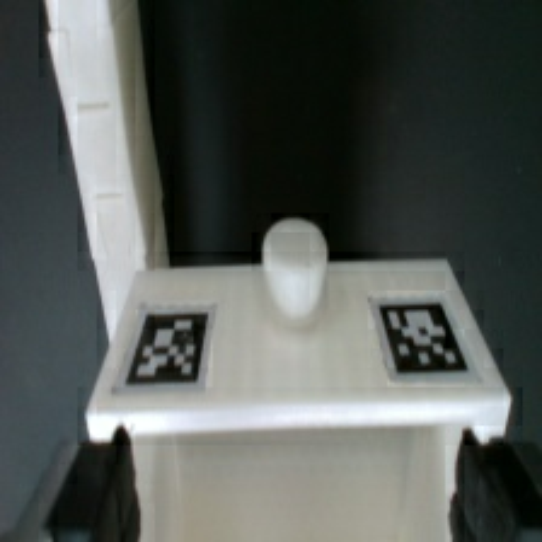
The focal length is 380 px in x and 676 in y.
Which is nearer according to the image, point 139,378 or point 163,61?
point 139,378

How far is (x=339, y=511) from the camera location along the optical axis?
6.72 inches

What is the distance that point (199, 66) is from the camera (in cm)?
16.0

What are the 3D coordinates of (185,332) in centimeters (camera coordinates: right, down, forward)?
(-2.8, 1.1, 11.8)

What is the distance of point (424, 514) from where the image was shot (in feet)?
0.487

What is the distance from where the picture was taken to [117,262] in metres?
0.153

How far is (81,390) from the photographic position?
0.210 metres

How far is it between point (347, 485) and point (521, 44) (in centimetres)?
12.8

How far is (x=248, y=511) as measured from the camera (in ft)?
0.561

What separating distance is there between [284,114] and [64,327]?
0.129 meters

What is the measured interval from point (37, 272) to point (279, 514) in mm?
134

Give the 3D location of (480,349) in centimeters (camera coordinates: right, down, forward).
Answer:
(6.0, 1.4, 11.1)

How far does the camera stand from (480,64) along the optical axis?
0.534ft

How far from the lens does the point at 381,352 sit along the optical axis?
0.112 metres

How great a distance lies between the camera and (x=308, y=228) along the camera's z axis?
112 mm

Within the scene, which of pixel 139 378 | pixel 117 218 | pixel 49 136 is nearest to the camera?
pixel 139 378

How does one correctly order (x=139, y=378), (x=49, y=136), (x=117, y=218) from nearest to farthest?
(x=139, y=378) < (x=117, y=218) < (x=49, y=136)

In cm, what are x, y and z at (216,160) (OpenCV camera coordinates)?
(-2.6, -2.7, 17.3)

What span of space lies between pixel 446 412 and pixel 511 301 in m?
0.124

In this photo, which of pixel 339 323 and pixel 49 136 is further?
pixel 49 136

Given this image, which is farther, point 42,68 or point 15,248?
point 15,248

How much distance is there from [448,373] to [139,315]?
0.094 metres

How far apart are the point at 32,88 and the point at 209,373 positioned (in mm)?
116
